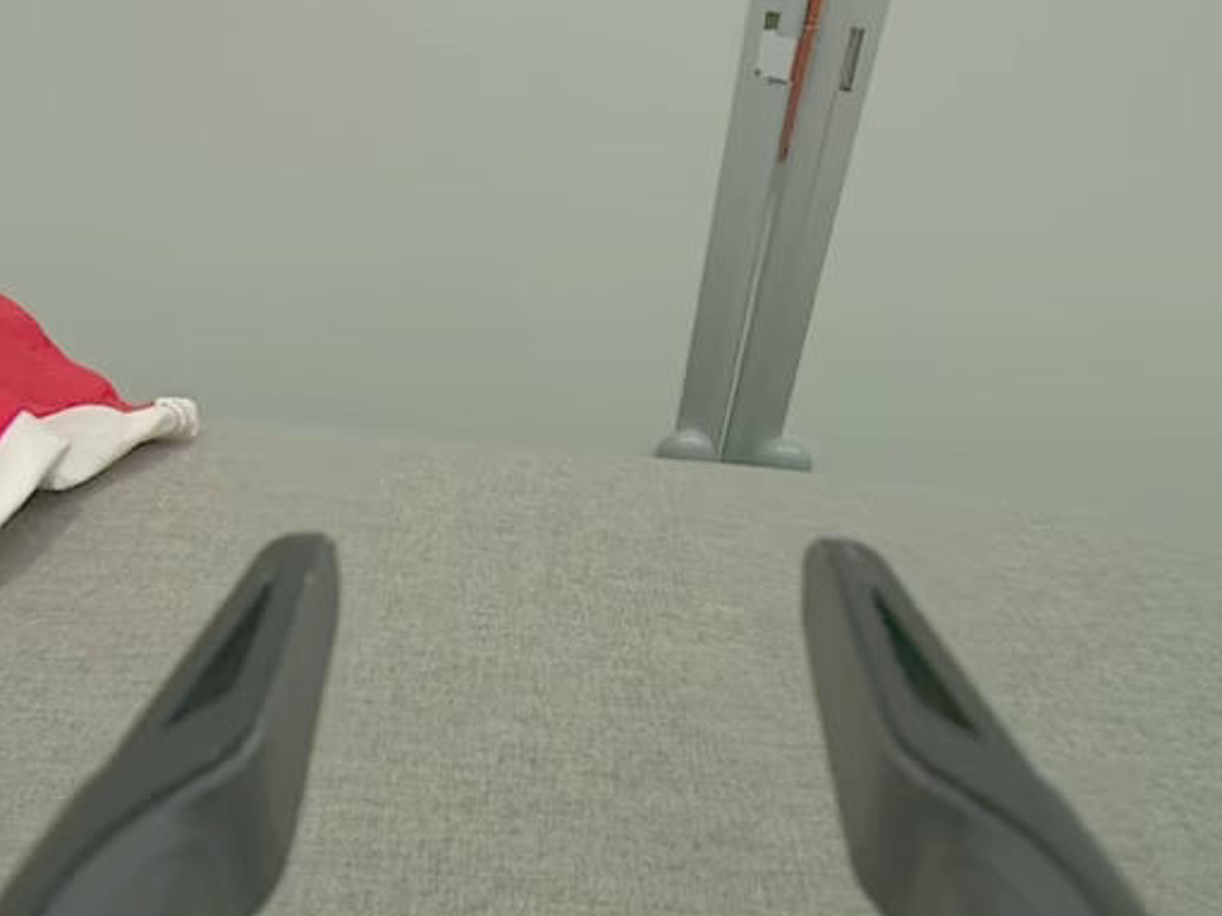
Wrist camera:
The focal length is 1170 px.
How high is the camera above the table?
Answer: Roughly 20.5cm.
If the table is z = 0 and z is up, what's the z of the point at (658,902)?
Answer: Roughly 0.0cm.
